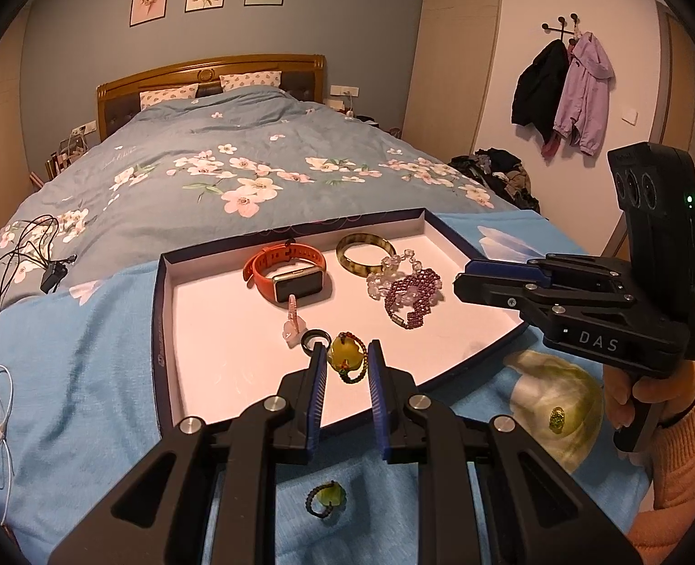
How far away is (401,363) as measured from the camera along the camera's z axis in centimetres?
19.7

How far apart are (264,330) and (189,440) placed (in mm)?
147

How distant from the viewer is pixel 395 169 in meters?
0.79

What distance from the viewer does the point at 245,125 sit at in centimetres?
113.5

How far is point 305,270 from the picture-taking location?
222mm

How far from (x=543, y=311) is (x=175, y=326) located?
248 mm

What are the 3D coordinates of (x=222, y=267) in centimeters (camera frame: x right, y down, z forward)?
(-11.7, -1.4, 24.4)

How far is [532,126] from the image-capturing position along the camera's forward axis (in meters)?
1.23

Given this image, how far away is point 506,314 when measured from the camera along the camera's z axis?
24.6cm

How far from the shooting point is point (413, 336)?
217 millimetres

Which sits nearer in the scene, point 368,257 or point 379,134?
point 368,257

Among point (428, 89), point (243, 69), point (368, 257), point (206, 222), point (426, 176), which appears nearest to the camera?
point (368, 257)

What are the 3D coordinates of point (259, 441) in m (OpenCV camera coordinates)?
(-0.023, 0.042, 0.063)

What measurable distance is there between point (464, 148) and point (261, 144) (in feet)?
5.27

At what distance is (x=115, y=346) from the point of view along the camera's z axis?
163 millimetres

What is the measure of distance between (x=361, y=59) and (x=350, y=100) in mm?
407

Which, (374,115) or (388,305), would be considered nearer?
(388,305)

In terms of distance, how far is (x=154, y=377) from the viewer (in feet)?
0.42

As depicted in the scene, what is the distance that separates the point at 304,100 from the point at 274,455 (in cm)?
224.7

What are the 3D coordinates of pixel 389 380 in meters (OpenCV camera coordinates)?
(0.015, 0.034, 0.093)

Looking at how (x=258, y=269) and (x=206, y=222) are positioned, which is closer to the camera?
(x=258, y=269)

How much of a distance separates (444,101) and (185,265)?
2.32 m

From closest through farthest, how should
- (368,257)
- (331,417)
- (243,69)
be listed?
(331,417)
(368,257)
(243,69)
